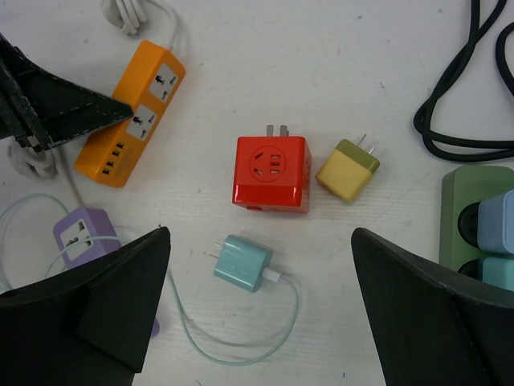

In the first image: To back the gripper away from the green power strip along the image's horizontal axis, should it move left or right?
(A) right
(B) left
(B) left
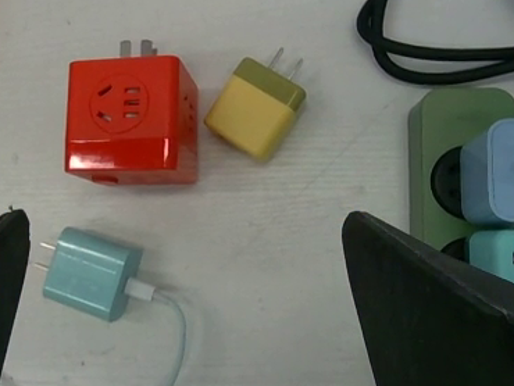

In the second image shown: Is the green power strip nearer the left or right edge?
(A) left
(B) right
(B) right
